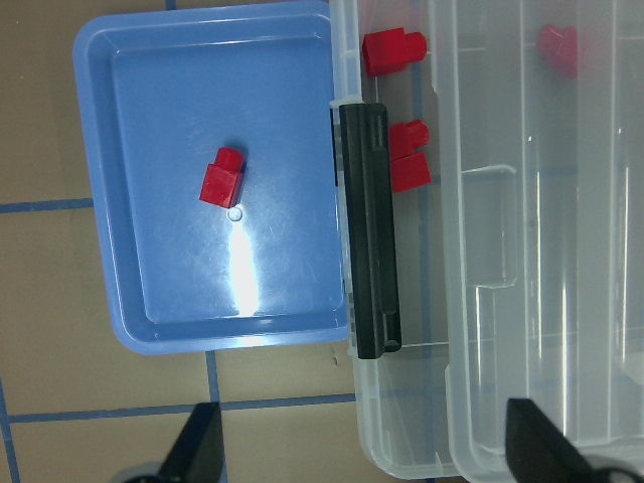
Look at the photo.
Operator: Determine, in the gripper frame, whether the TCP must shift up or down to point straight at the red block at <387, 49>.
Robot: Up.
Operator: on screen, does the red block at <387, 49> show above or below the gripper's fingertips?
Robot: Above.
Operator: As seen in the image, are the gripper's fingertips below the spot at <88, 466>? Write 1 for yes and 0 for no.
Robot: 0.
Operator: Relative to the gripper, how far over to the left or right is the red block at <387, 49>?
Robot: 0.044 m to the right.
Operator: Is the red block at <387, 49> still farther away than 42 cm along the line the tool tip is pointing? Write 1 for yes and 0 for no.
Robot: 0
